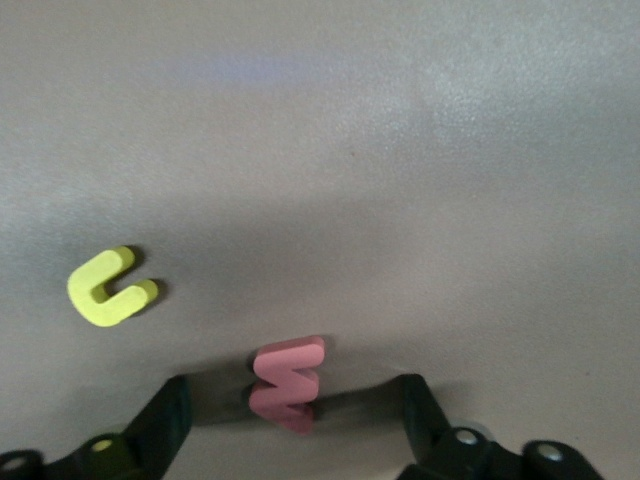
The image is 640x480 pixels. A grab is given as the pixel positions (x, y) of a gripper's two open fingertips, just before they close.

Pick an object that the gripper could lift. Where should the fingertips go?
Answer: [[61, 317], [168, 254]]

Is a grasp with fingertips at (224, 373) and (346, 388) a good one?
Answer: Yes

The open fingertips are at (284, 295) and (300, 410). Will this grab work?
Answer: No

